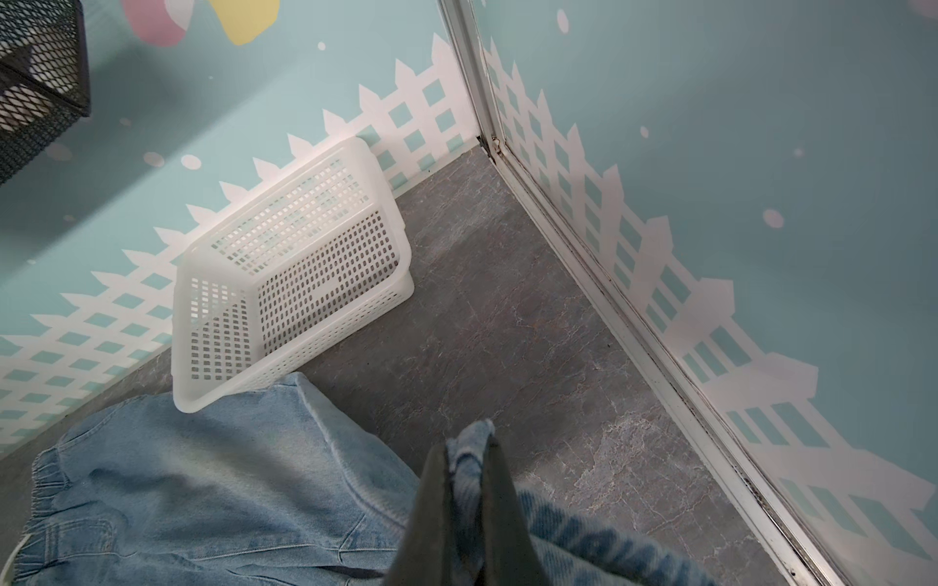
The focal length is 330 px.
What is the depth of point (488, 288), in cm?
45.6
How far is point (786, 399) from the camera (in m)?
0.228
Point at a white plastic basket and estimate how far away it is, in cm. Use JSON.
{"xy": [298, 269], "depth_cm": 57.4}
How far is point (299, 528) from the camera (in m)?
0.380
